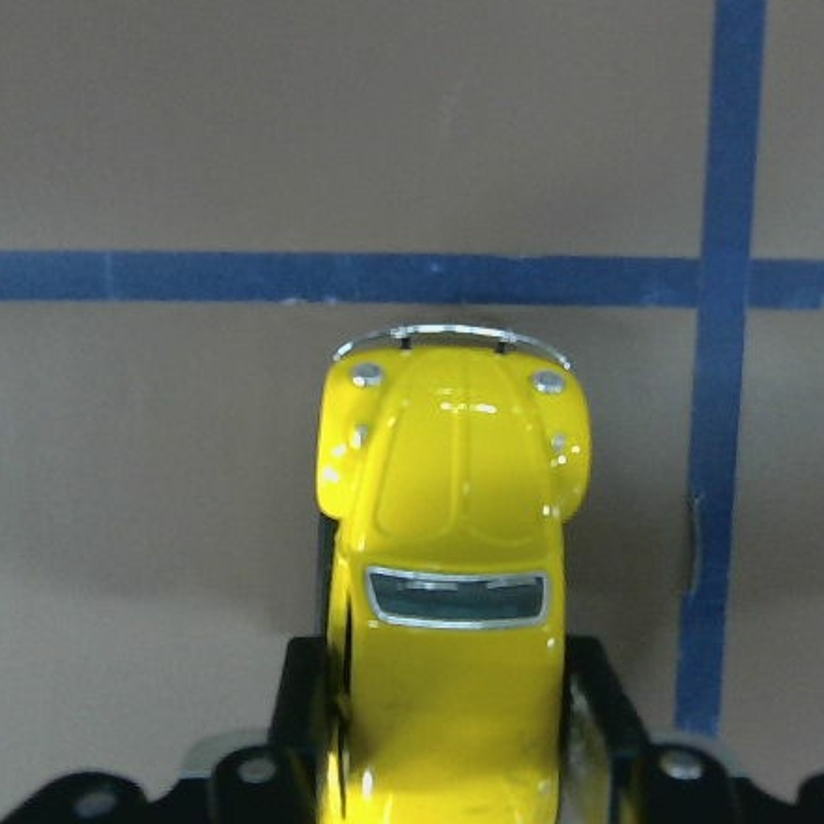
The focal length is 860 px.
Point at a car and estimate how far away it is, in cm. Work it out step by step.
Location: (453, 426)
Edges: (329, 573), (565, 573)
Size in pixels = 565 − 329 = 236 px
Physical size ≈ 3.9 cm
Depth = focal length × physical size / size in pixels = 860 × 3.9 / 236 = 14.2 cm
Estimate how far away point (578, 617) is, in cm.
18.2
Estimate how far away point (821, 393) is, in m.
0.177
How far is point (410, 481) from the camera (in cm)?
14.0
